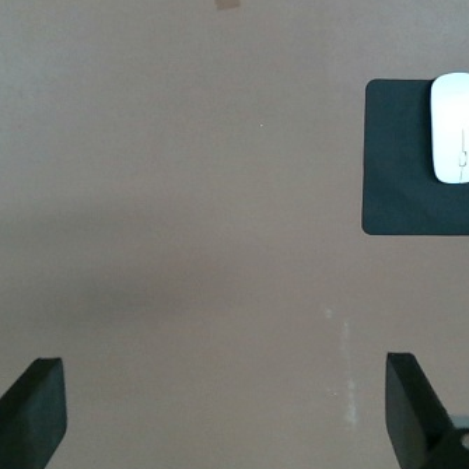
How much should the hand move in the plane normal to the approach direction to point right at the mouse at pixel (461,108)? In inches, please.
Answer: right: 8.2 in; up: 3.2 in
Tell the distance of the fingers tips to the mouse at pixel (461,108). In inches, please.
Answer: 17.5 in
